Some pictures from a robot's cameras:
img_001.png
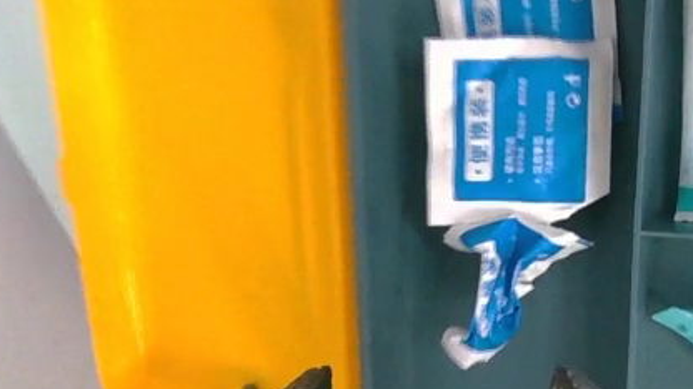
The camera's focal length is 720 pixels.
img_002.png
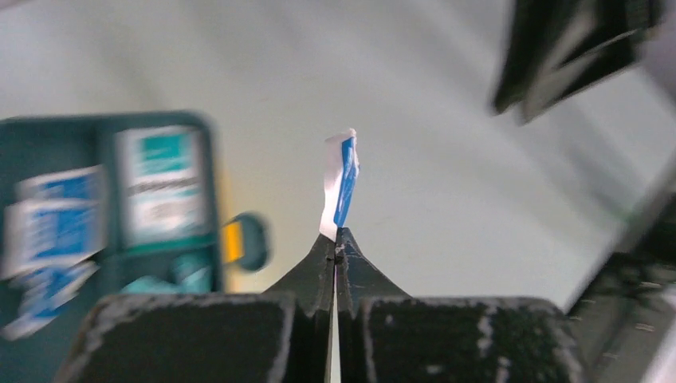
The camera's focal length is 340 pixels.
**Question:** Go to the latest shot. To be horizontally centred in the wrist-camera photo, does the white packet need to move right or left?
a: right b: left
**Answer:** a: right

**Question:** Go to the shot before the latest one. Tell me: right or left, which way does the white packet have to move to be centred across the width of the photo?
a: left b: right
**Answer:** a: left

